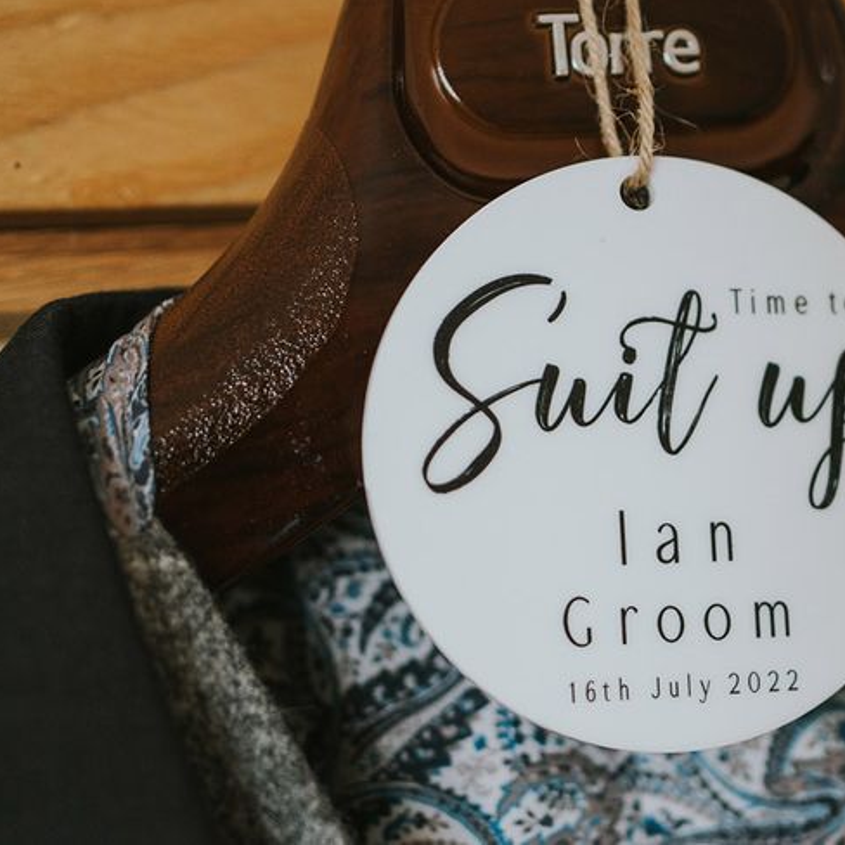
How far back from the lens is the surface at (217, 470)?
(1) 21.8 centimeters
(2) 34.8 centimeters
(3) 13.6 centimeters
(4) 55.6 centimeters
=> (2) 34.8 centimeters
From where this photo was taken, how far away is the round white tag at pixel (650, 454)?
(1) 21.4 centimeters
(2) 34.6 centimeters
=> (2) 34.6 centimeters
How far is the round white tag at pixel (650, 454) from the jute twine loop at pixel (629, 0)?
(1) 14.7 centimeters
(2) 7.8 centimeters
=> (2) 7.8 centimeters
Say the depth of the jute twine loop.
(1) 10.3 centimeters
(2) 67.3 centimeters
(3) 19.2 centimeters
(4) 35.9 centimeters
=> (4) 35.9 centimeters
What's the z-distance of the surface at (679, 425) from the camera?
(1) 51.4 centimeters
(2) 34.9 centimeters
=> (2) 34.9 centimeters
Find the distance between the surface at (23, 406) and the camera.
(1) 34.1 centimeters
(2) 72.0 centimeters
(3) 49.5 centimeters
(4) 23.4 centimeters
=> (1) 34.1 centimeters
